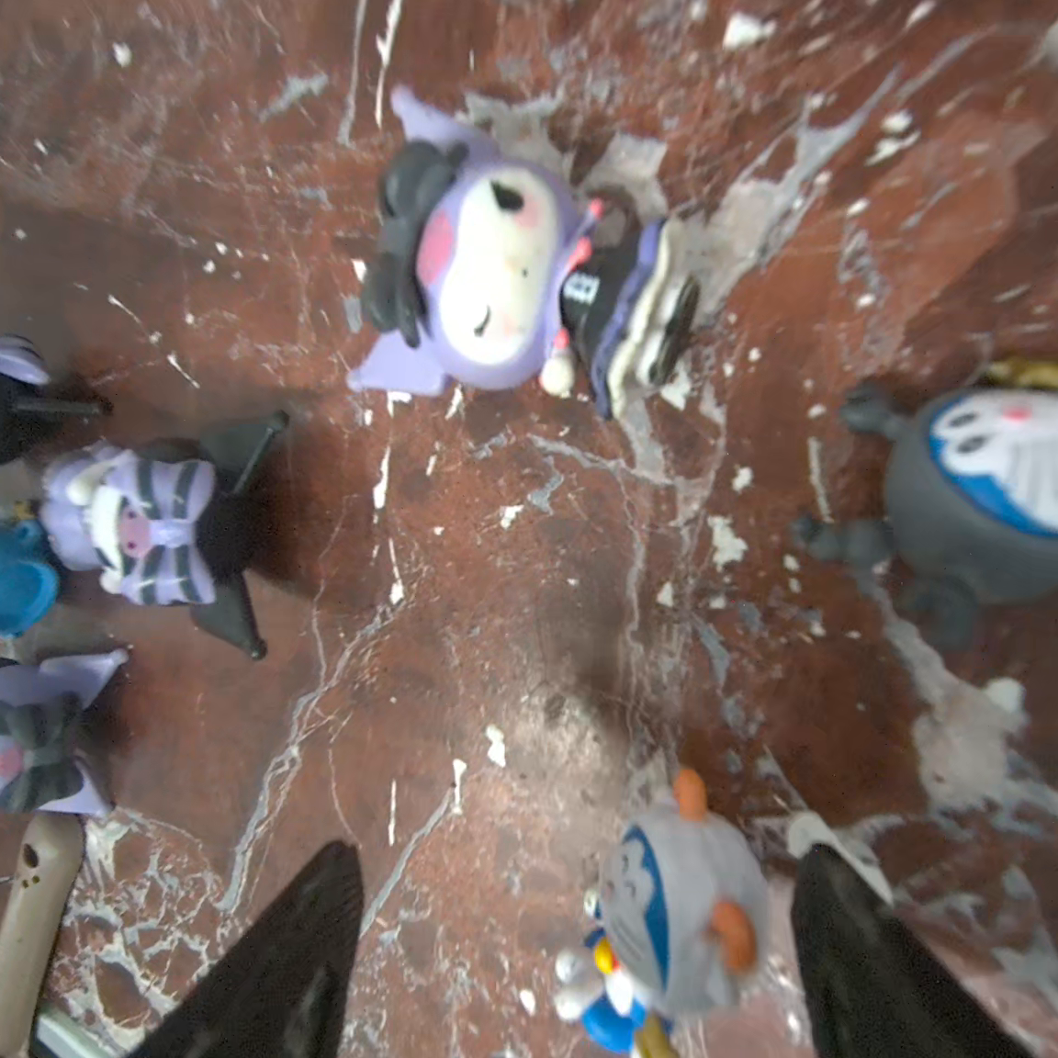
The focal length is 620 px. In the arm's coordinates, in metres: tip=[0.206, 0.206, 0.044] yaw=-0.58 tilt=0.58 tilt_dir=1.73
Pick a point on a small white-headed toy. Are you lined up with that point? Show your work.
Small white-headed toy: pixel (674, 946)
Where the gripper would land: (635, 766)
Error right in the picture ~ 0.016 m
Error up in the picture ~ -0.012 m
Picture right, in the arm's axes = (cos(yaw), sin(yaw)) = (cos(-0.58), sin(-0.58)) = (0.836, -0.548)
Picture up, in the arm's axes = (-sin(yaw), cos(yaw)) = (0.548, 0.836)
Move = error right * picture right + error up * picture up = 0.016 * (0.836, -0.548) + (-0.012) * (0.548, 0.836) = (0.007, -0.019) m
Goal = tip + move = (0.206, 0.206) + (0.007, -0.019) = (0.213, 0.187) m
Length of the move = sqrt(0.007**2 + (-0.019)**2) = 0.02025 m
Lined up (within 0.02 m)? 0.02025 >= 0.02, so no
